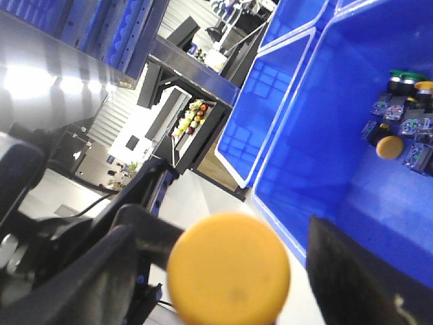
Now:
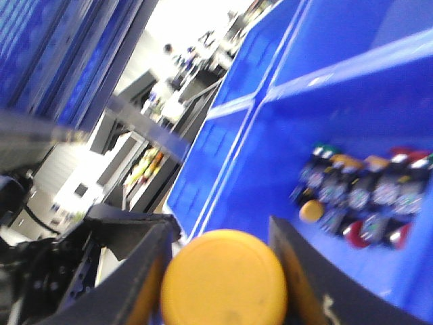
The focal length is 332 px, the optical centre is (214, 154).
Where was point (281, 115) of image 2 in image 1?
[352, 38]
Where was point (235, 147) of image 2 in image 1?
[296, 81]
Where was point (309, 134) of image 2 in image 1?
[385, 60]
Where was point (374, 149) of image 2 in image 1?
out of view
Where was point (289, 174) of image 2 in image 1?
[359, 108]
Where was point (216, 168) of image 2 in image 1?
[269, 110]
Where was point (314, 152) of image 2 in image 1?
[393, 80]
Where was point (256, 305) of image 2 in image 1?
moved
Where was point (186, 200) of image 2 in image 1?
[238, 144]
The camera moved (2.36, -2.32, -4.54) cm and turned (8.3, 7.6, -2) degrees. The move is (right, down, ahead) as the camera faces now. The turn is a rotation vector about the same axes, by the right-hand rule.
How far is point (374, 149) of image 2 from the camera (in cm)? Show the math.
In image 1: out of view, so can't triangulate
Estimated depth ≈ 53.5 cm
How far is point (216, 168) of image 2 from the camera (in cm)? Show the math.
In image 1: (269, 110)
Lens distortion: small
Without the rotation = (269, 110) rotated by (-8.3, -7.6, 2) degrees = (225, 160)
Parallax in x = 225 - 216 = 9 px, too small to triangulate
Estimated depth ≈ 108.4 cm
